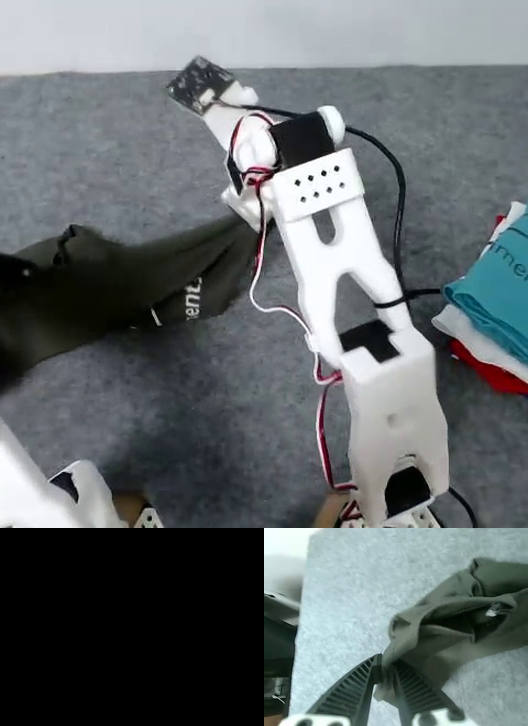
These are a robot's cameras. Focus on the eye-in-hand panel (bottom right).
How far away does the surface at [424, 589] sit from the point where this was shot? I need it in millimetres. Roughly is fine. ~310 mm
Checking: how far is the surface at [486, 698] from the surface at [424, 589]? I need it in millimetres. Roughly is fine. ~182 mm
What's the z-distance of the surface at [407, 559] from the camera? I need it in millimetres. Roughly is fine. ~339 mm
Quick one: the surface at [420, 584] or the surface at [486, 698], which is farther out from the camera? The surface at [420, 584]
